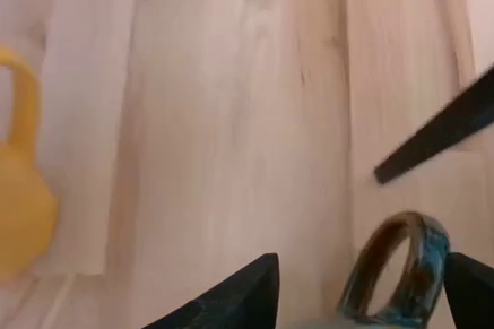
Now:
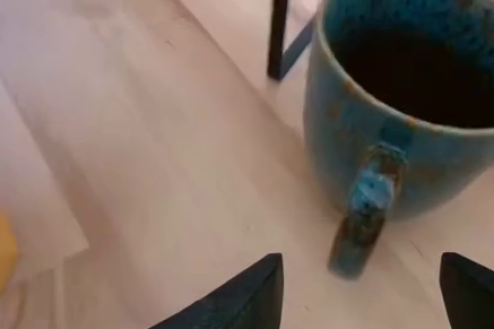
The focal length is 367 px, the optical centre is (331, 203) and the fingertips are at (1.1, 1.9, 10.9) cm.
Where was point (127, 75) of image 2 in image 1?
[239, 92]
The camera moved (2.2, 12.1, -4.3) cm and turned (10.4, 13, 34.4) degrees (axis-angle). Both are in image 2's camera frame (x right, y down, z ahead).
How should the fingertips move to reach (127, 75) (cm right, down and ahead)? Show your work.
Match in image 1: (239, 92)
Lens distortion: small
With the camera's turn undone = (239, 92) rotated by (-10.4, -13, -34.4) degrees = (119, 252)
Disparity in y = 252 - 75 = 177 px
Pixels from centre = 252 - 203 = 49 px
Depth = (focal length × move down - pixels from centre × move ahead) / disparity = (367 × 12.1 - 49 × (-4.3)) / 177 = (4440.7 - (-210.7)) / 177 = 4651.4 / 177 = 26.3 cm
Right of the camera ≈ -14.8 cm
Down from the camera ≈ -9.3 cm
Offset = (right, down, depth) - fingertips = (-14.8, -9.3, 26.3) - (1.1, 1.9, 10.9) = (-15.9, -11.2, 15.4) cm
Would closing now pinch that exact spot? no
